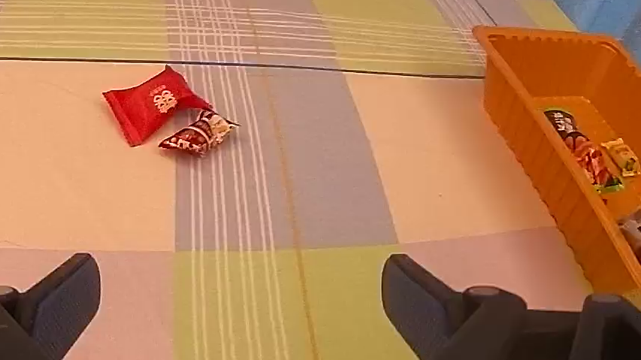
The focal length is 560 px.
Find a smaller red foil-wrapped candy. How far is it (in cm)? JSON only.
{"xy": [142, 107], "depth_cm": 37.8}
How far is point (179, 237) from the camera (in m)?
0.332
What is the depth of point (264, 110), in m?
0.423
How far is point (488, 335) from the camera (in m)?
0.080
